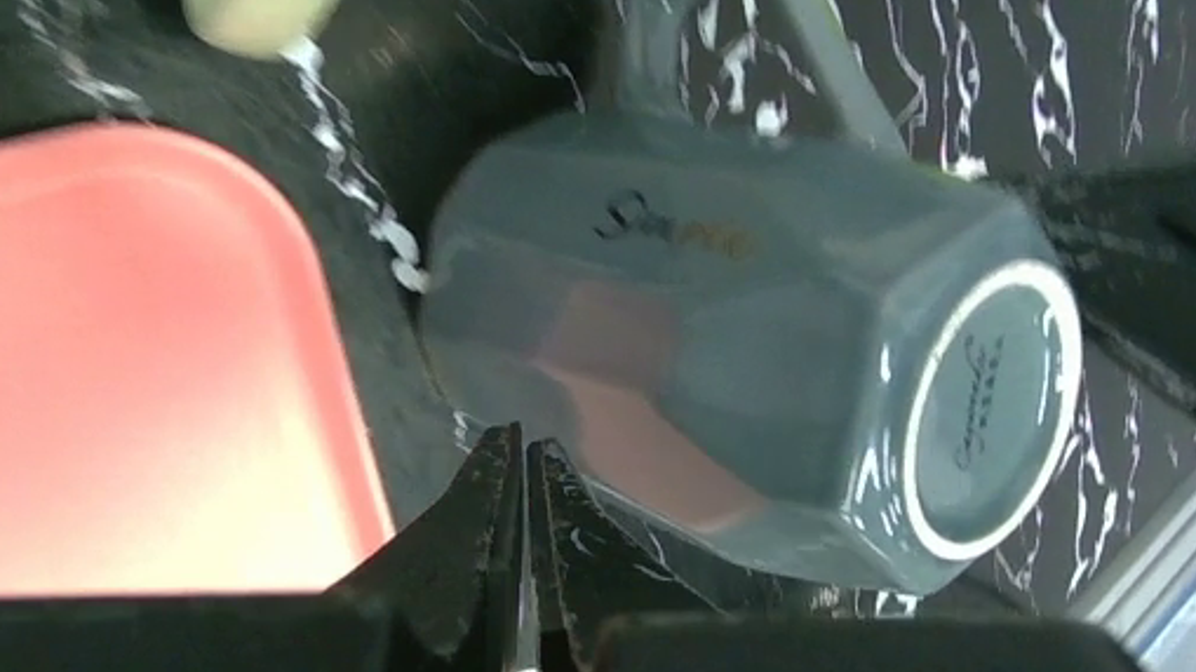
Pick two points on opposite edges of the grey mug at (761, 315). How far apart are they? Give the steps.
Physical size ≈ 12.0 cm
Endpoints: (548, 120), (1004, 537)
Size in pixels = sqrt((1004 - 548)^2 + (537 - 120)^2) = 618 px
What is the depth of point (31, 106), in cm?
15.6
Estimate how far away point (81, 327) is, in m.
0.17
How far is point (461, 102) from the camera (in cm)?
20.1
